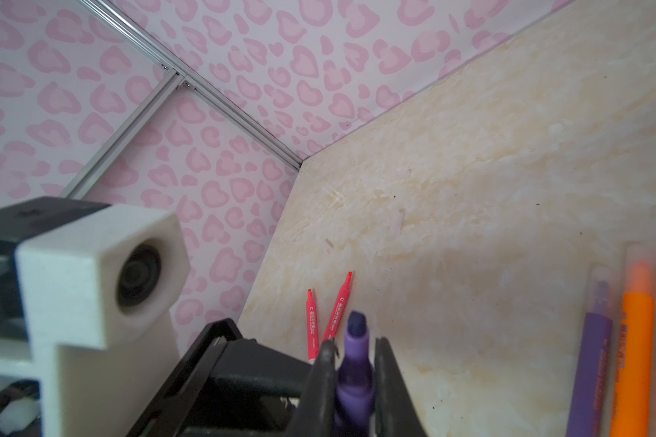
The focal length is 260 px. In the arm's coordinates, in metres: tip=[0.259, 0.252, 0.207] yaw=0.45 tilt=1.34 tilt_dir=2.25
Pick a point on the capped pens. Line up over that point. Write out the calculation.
Capped pens: at (635, 355)
Where the gripper would land: (531, 418)
Offset right in the image ≈ 0.079 m
Offset up in the image ≈ 0.023 m
Image right, in the arm's axes = (cos(yaw), sin(yaw)) = (cos(0.45), sin(0.45)) = (0.900, 0.435)
Image up, in the arm's axes = (-sin(yaw), cos(yaw)) = (-0.435, 0.900)
Move = offset right × image right + offset up × image up = 0.079 × (0.900, 0.435) + 0.023 × (-0.435, 0.900) = (0.061, 0.055) m
Goal = tip + move = (0.259, 0.252) + (0.061, 0.055) = (0.320, 0.307) m
Length of the move = √(0.061² + 0.055²) = 0.082 m
Lined up before the move (within 0.02 m)? 0.082 ≥ 0.02, so no
